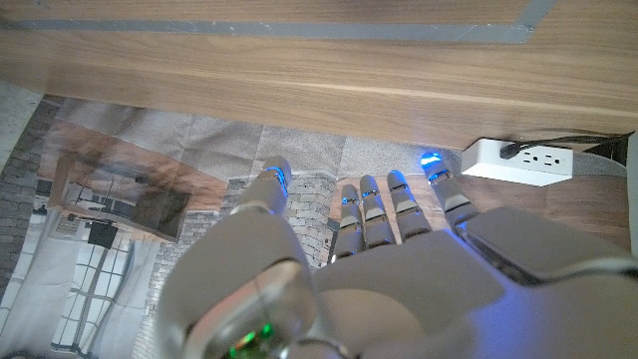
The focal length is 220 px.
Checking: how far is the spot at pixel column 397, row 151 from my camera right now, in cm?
51.2
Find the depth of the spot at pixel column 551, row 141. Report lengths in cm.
32.0
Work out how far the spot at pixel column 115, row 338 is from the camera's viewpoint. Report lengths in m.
0.554
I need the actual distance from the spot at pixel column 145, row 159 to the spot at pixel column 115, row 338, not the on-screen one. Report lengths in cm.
43.1
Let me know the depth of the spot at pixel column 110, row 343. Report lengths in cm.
55.3
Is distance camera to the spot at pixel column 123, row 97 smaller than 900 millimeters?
Yes.
